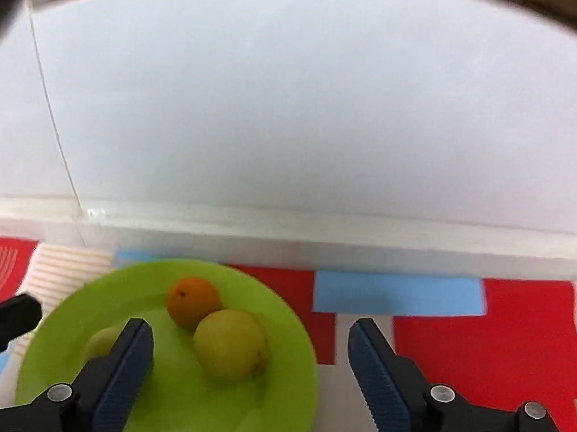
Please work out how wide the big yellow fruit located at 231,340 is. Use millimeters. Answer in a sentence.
A gripper closing on the big yellow fruit located at 231,340 needs an opening of about 47 millimeters.
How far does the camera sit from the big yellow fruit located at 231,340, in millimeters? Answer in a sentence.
From where the picture was taken, the big yellow fruit located at 231,340 is about 207 millimeters away.
